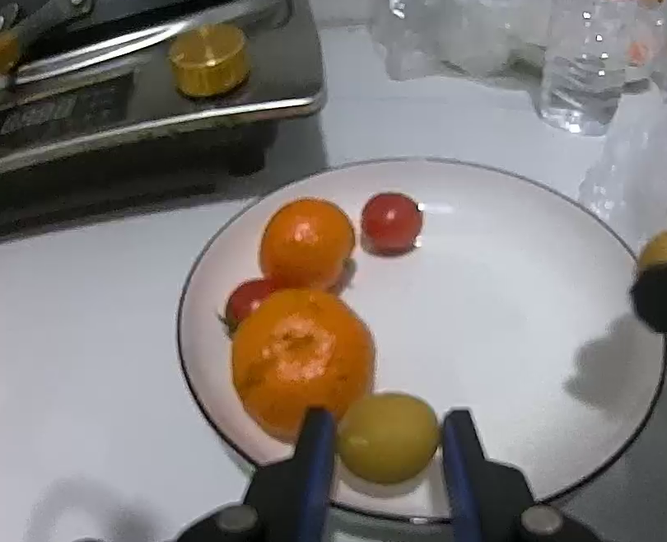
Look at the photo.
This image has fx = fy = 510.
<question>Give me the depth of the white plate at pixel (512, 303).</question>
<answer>about 19.9 cm</answer>
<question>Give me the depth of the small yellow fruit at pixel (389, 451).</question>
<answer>about 11.3 cm</answer>
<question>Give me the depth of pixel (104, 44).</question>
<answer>about 27.7 cm</answer>
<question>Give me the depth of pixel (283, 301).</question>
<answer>about 14.9 cm</answer>
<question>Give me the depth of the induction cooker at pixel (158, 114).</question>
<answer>about 23.4 cm</answer>
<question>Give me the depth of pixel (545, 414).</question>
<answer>about 15.5 cm</answer>
